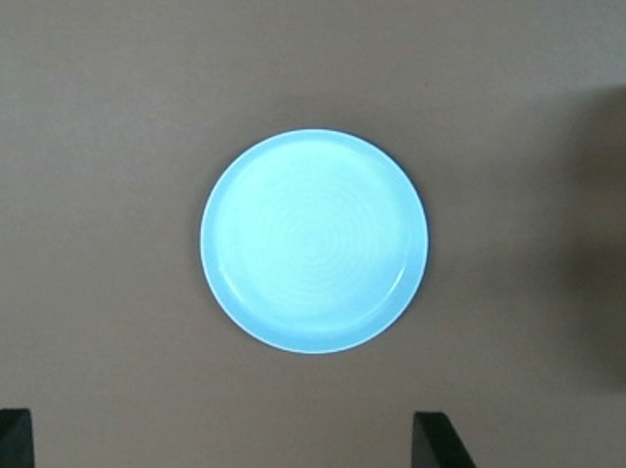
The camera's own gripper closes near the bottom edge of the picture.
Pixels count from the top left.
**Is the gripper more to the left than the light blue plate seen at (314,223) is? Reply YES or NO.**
YES

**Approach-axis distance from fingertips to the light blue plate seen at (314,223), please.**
approx. 14.8 inches

